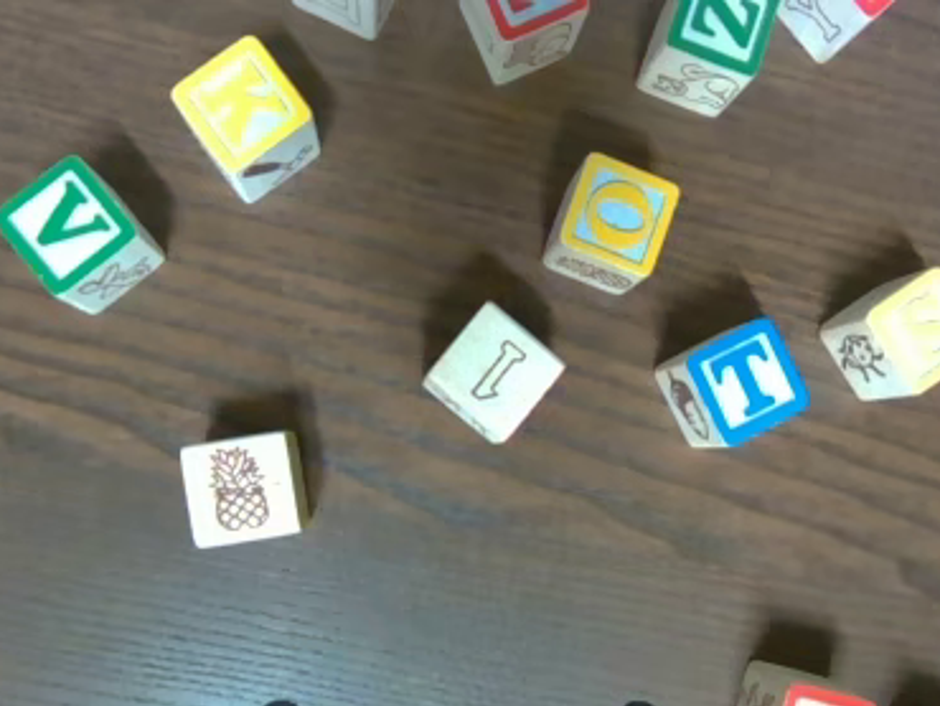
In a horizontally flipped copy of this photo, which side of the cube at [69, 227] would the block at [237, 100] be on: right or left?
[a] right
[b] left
[b] left

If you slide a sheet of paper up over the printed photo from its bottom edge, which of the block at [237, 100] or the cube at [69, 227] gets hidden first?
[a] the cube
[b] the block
[a] the cube

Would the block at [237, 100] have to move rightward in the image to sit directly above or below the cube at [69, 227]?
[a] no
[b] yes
[a] no

